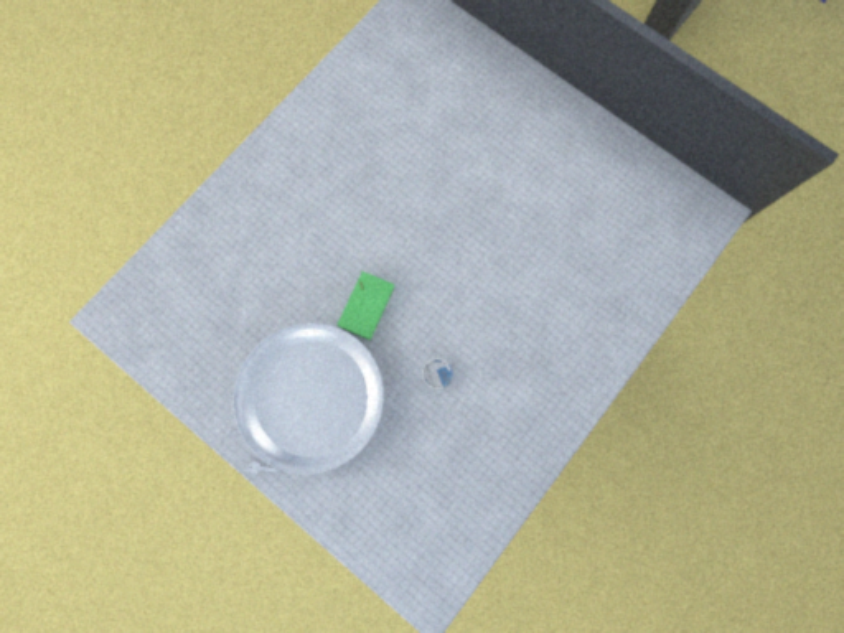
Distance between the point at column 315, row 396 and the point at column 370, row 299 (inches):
7 inches
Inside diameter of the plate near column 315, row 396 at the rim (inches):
10 inches
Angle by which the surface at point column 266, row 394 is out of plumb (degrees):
90 degrees
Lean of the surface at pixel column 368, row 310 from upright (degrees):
90 degrees
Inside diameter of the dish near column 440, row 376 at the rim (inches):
2 inches
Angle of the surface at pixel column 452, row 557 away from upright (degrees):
90 degrees
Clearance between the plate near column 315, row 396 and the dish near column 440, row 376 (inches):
3 inches
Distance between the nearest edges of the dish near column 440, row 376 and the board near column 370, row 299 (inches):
4 inches
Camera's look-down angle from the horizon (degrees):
78 degrees
